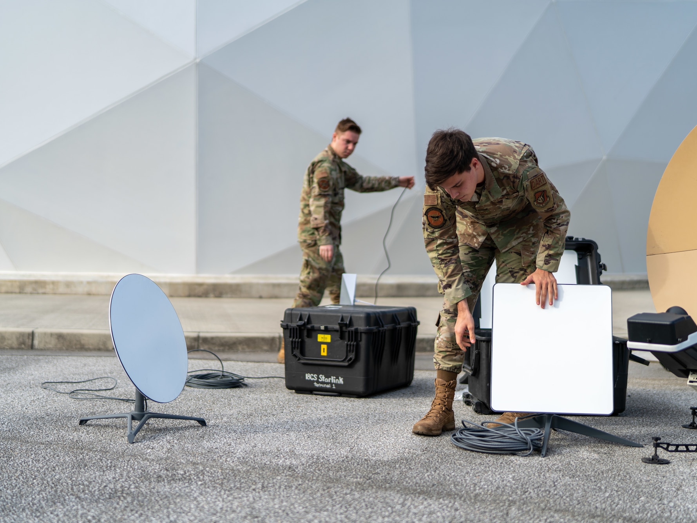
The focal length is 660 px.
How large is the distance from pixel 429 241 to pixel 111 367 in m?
3.24

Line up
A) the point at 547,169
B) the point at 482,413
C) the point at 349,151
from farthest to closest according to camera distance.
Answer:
the point at 547,169
the point at 349,151
the point at 482,413

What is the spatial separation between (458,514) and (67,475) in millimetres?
1702

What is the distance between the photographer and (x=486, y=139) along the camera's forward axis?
3859 millimetres

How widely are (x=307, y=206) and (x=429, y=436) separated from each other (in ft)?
10.1

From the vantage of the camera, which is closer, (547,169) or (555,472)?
(555,472)

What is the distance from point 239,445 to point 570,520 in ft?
5.65

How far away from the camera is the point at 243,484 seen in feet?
9.26

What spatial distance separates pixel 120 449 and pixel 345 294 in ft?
8.52

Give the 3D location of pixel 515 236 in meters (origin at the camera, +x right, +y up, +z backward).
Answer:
(1.02, 0.15, -4.01)

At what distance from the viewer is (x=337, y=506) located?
101 inches

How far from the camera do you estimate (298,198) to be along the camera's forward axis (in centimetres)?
1036

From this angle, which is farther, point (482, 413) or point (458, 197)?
point (482, 413)

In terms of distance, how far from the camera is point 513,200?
3.69m

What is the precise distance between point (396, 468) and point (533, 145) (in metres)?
8.90

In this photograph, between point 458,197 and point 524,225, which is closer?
point 458,197

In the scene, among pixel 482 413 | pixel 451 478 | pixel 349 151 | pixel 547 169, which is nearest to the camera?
pixel 451 478

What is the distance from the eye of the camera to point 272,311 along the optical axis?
855cm

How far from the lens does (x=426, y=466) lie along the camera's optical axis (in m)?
3.13

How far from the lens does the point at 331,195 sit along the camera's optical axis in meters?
6.02

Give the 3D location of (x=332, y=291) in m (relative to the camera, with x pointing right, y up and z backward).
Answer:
(-0.15, -0.28, -6.22)

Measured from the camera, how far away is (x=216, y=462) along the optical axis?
314cm

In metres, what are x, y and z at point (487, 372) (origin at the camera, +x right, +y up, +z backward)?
(0.84, -0.67, -3.96)
